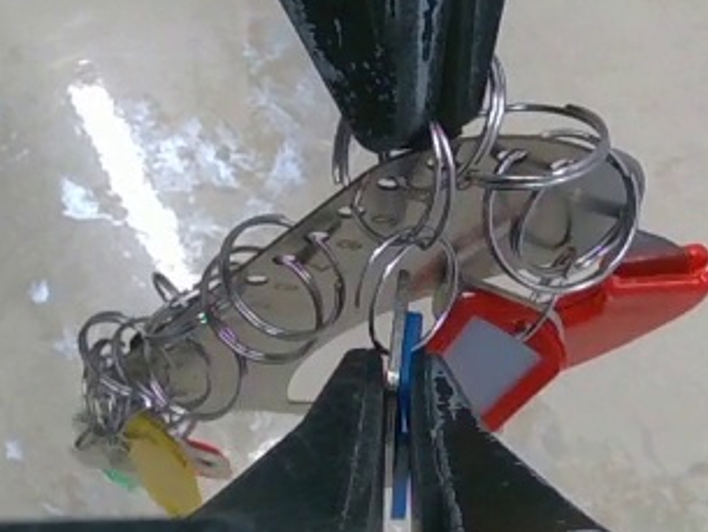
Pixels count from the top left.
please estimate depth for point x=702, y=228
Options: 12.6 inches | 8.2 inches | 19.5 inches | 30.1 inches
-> 19.5 inches
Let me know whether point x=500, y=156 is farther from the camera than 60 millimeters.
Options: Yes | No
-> Yes
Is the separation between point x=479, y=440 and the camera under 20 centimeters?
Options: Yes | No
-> Yes
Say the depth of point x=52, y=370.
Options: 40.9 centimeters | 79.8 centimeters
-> 40.9 centimeters
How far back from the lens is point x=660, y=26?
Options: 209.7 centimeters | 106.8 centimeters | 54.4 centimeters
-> 54.4 centimeters
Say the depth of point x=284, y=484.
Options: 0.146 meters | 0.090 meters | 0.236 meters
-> 0.090 meters
